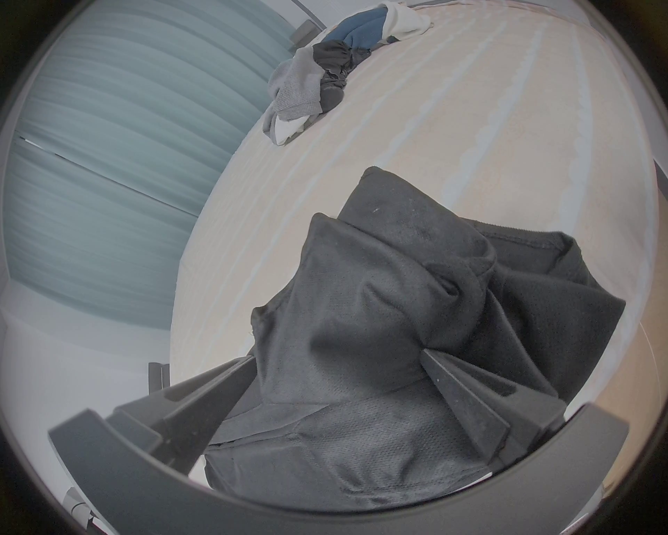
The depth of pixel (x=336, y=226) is 6 inches.
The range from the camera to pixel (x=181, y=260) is 44 inches.
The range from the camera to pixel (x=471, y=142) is 4 inches.
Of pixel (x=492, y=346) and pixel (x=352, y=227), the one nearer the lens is pixel (x=492, y=346).
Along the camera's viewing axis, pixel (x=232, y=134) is 41 inches out.
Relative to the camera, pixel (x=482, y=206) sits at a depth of 4 inches.
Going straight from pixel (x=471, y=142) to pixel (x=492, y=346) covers 6 inches.
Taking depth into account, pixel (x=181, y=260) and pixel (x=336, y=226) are 59 inches apart.
